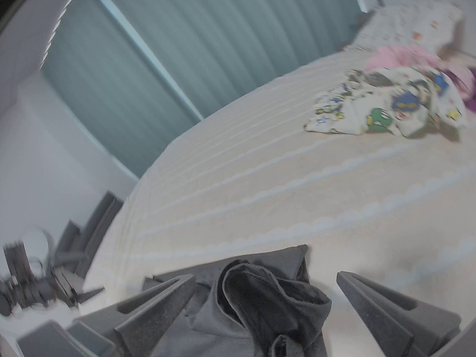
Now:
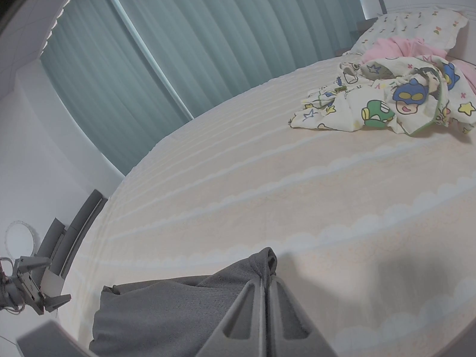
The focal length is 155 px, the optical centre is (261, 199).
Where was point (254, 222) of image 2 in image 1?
[285, 212]
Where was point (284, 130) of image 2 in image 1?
[300, 133]
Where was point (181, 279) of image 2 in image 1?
[227, 261]
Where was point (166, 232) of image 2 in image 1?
[204, 226]
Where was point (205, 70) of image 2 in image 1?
[211, 71]
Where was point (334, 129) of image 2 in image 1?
[343, 133]
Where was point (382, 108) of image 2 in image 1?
[383, 115]
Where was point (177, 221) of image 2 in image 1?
[214, 216]
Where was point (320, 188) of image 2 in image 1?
[335, 183]
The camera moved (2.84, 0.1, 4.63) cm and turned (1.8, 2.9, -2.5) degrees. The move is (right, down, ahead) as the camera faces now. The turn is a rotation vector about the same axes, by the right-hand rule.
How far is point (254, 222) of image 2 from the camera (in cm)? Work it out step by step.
Match in image 1: (285, 212)
Lens distortion: small
Corrected for the turn = (285, 212) rotated by (-1.8, -2.9, 2.5) degrees = (276, 218)
Disparity in x = 276 − 254 = 22 px
Pixels from centre = 276 − 261 = 15 px
Depth = (focal length × move right − pixels from centre × move ahead) ÷ disparity = (155 × 2.84 − 15 × 4.63) ÷ 22 = (440.2 − 69.45) ÷ 22 = 370.75 ÷ 22 = 16.9 cm
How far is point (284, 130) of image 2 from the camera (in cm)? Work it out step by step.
Match in image 1: (300, 133)
Lens distortion: small
Corrected for the turn = (300, 133) rotated by (-1.8, -2.9, 2.5) degrees = (294, 141)
Disparity in y = 141 − 130 = 11 px
Pixels from centre = 141 − 199 = -58 px
Depth = (focal length × move down − pixels from centre × move ahead) ÷ disparity = (155 × 0.1 − (-58) × 4.63) ÷ 11 = (15.5 − (-268.54)) ÷ 11 = 284.04 ÷ 11 = 25.8 cm
